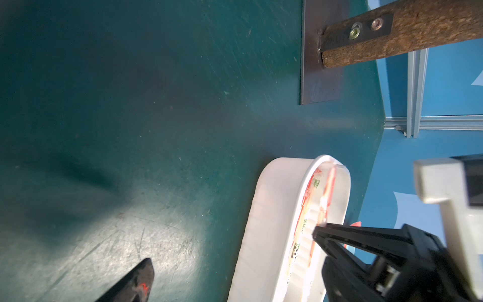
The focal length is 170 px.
For the fingers to line up with the metal plate located at [321, 84], the hand should shift 5.0 inches right.
Judging by eye, the metal plate located at [321, 84] is 10.2 inches from the camera.
Per the wrist feed, pointing the jaws at the metal plate located at [321, 84] needs a move up.
